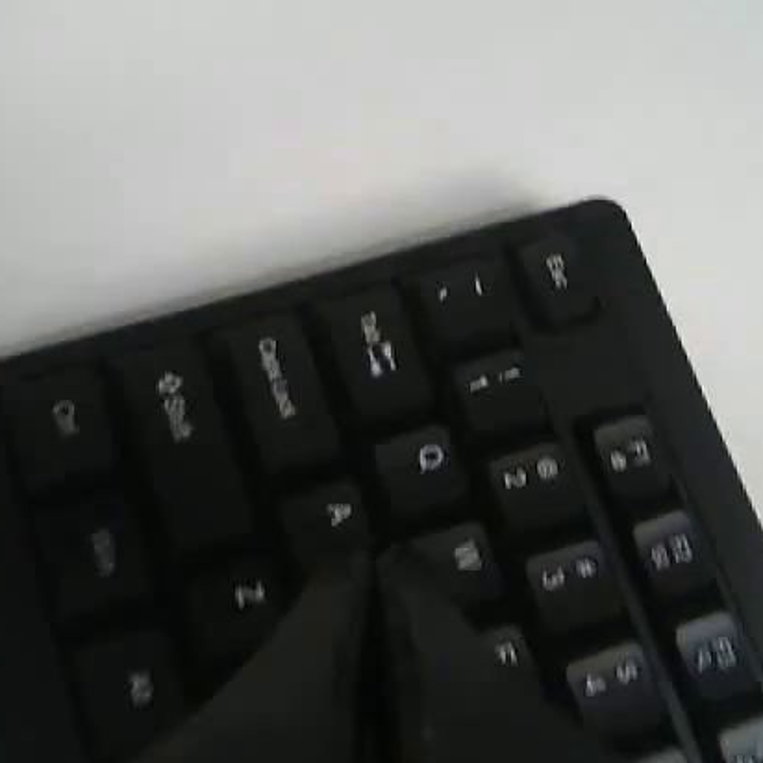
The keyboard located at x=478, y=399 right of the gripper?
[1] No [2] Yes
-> [2]
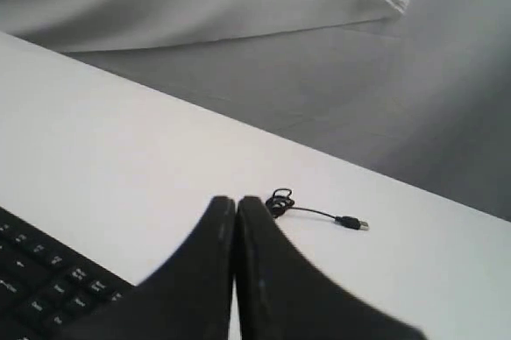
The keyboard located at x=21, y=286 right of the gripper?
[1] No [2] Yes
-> [1]
